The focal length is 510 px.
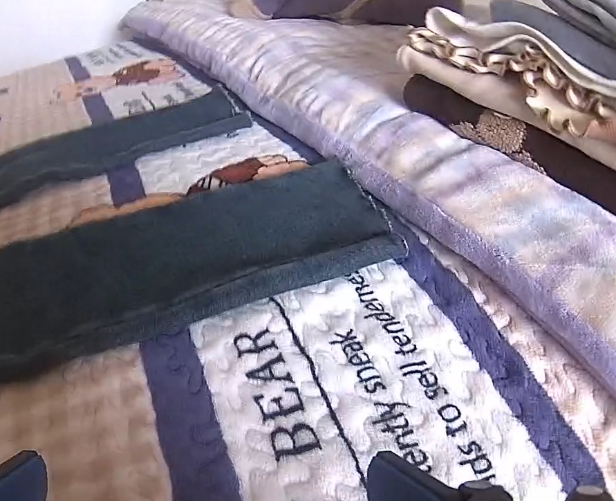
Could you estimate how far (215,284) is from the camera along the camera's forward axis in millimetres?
323

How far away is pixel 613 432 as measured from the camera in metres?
0.23

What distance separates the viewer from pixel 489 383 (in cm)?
26.3

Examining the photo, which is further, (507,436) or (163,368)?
(163,368)

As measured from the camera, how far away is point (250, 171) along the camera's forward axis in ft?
1.55

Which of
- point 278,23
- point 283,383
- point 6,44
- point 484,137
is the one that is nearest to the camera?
point 283,383

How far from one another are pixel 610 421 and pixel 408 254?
0.588 feet

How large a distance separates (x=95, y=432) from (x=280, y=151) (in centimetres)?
33.9

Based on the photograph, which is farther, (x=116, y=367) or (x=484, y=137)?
(x=484, y=137)

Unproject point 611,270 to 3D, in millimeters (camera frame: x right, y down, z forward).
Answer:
(173, 4, 255)

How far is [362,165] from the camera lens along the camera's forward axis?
0.43 m

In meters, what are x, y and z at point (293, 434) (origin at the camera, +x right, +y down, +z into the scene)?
(-0.006, 0.090, 0.244)

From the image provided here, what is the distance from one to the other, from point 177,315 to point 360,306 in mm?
114

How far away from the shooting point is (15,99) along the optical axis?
0.85 metres

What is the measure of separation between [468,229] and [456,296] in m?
0.04

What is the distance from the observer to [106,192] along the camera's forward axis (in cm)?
47.7

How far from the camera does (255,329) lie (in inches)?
12.06

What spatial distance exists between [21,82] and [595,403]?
119.7 cm

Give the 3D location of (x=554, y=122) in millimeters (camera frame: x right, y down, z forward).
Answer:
(164, -87, 304)

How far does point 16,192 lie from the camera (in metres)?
0.48

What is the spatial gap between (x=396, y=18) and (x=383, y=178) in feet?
1.48

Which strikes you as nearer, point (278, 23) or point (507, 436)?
point (507, 436)

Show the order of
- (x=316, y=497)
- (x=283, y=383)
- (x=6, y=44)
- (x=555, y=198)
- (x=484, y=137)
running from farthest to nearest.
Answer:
(x=6, y=44)
(x=484, y=137)
(x=555, y=198)
(x=283, y=383)
(x=316, y=497)
